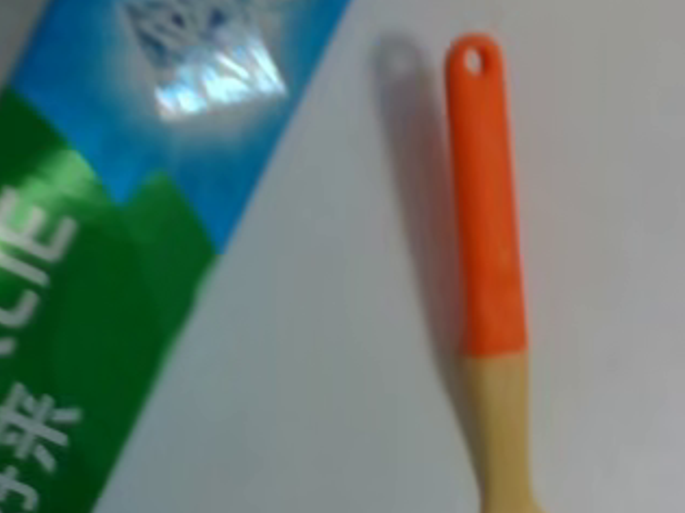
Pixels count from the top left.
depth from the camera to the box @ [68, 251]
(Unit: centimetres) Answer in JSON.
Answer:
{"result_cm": 25.2}
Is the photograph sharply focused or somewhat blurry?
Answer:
Somewhat blurry.
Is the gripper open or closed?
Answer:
No part of the gripper is visible in the photograph, so its state cannot be determined.
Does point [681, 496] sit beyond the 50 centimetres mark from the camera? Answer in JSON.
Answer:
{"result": false}
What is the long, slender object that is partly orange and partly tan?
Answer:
It appears to be the handle of a utensil, with a hole at its orange end.
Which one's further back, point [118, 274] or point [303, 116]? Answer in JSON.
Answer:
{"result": "point [303, 116]"}
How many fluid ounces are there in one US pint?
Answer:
16 US fluid ounces.
